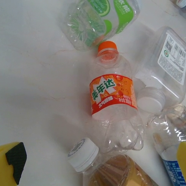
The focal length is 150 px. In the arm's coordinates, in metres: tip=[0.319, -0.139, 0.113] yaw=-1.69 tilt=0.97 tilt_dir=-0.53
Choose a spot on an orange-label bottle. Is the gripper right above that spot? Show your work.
Orange-label bottle: at (111, 96)
Spot straight below the gripper: (65, 152)
Error right in the image ≈ 0.040 m
Error up in the image ≈ 0.057 m
Image right, in the arm's axes = (cos(yaw), sin(yaw)) = (cos(-1.69), sin(-1.69)) = (-0.119, -0.993)
Image up, in the arm's axes = (-sin(yaw), cos(yaw)) = (0.993, -0.119)
Move = error right * image right + error up * image up = 0.040 * (-0.119, -0.993) + 0.057 * (0.993, -0.119) = (0.052, -0.047) m
Goal = tip + move = (0.319, -0.139) + (0.052, -0.047) = (0.371, -0.186) m
Distance to move = sqrt(0.052^2 + (-0.047)^2) = 0.070 m
Lined up (within 0.02 m)? 0.070 >= 0.02, so no
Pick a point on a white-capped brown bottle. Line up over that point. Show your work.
White-capped brown bottle: at (104, 168)
Spot straight below the gripper: (65, 152)
Error right in the image ≈ 0.035 m
Error up in the image ≈ -0.014 m
Image right, in the arm's axes = (cos(yaw), sin(yaw)) = (cos(-1.69), sin(-1.69)) = (-0.119, -0.993)
Image up, in the arm's axes = (-sin(yaw), cos(yaw)) = (0.993, -0.119)
Move = error right * image right + error up * image up = 0.035 * (-0.119, -0.993) + (-0.014) * (0.993, -0.119) = (-0.018, -0.033) m
Goal = tip + move = (0.319, -0.139) + (-0.018, -0.033) = (0.301, -0.172) m
Distance to move = sqrt((-0.018)^2 + (-0.033)^2) = 0.038 m
Lined up already (within 0.02 m)? 0.038 >= 0.02, so no
